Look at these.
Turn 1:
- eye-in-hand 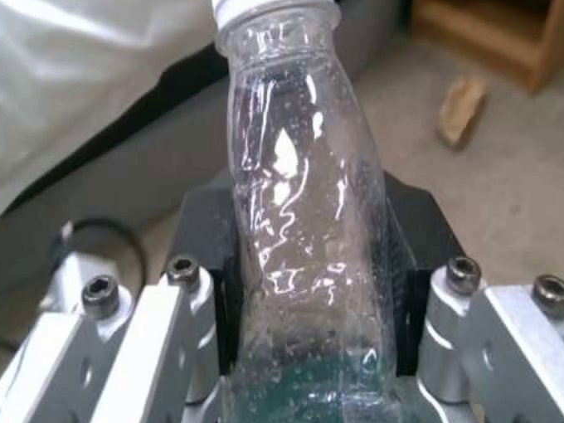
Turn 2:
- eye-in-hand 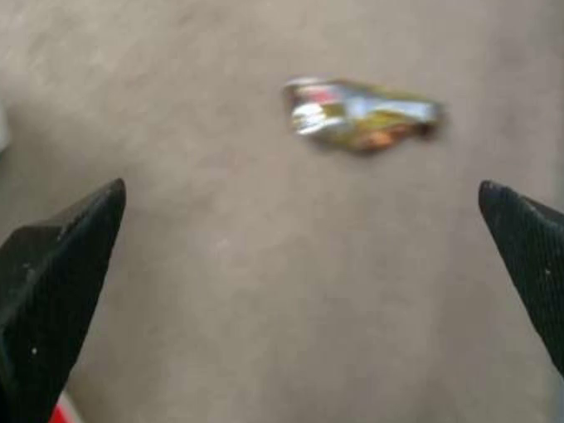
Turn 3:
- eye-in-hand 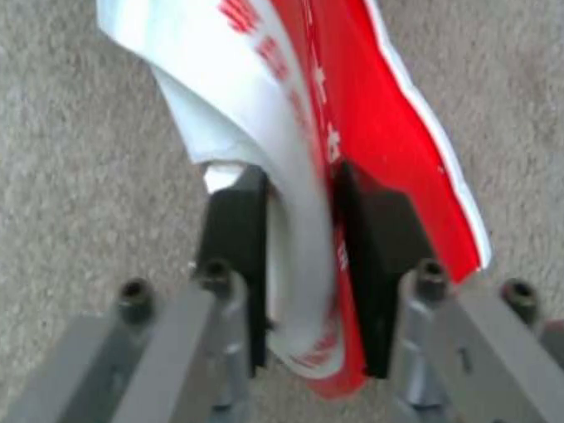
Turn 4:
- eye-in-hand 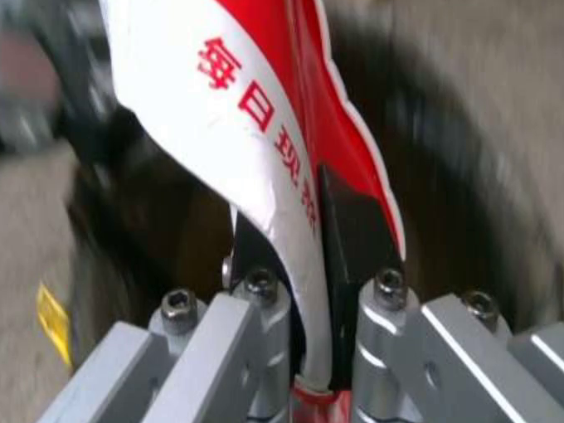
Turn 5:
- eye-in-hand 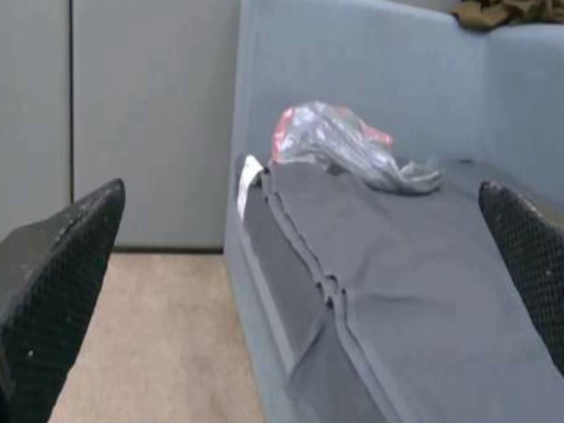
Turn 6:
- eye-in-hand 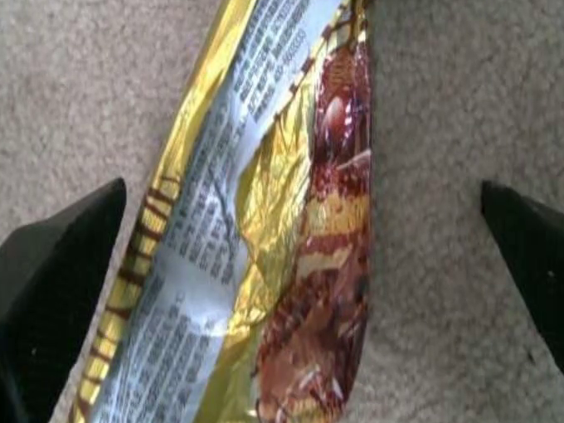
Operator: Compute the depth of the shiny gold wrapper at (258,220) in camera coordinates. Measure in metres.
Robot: Maybe 0.117m.
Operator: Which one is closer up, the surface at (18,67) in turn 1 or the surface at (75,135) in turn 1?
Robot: The nearer one is the surface at (18,67) in turn 1.
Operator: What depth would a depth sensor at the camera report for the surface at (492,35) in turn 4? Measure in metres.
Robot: Roughly 0.802m.
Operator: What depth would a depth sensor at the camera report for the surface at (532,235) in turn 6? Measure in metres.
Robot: Depth: 0.099m.
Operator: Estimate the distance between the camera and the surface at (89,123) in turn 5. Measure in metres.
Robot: Around 1.068m.
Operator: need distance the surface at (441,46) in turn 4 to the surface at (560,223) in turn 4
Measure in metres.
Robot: It's about 0.329m.
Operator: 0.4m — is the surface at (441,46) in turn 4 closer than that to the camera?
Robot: No
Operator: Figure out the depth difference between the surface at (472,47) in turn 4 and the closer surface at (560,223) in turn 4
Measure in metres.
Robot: Something like 0.162m.
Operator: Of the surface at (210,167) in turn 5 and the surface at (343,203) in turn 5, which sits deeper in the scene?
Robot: My answer is the surface at (210,167) in turn 5.
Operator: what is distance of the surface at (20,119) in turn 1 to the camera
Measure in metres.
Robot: I'd say 0.621m.
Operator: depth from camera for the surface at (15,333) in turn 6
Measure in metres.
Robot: About 0.071m.
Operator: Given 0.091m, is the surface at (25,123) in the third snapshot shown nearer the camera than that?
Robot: No
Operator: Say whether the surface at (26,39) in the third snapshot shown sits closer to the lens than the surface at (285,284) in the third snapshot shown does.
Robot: No
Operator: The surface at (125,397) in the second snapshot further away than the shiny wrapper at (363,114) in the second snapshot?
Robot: No
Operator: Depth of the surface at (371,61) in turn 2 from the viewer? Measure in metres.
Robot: Around 0.553m.
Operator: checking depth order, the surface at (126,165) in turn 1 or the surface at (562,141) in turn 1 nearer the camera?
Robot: The surface at (126,165) in turn 1 is the nearer one.
